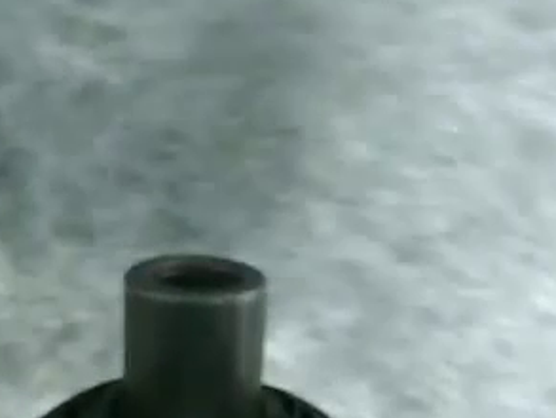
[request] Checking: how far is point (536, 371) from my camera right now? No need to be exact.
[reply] I'd estimate 16 cm.
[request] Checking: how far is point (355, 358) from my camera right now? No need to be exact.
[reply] Its depth is about 15 cm.
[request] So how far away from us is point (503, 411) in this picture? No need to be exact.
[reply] Close to 16 cm.
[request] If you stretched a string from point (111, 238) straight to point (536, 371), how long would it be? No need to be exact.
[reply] Roughly 8 cm in a straight line.
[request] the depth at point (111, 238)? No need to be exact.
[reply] 15 cm.
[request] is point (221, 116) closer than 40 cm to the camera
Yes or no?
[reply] yes
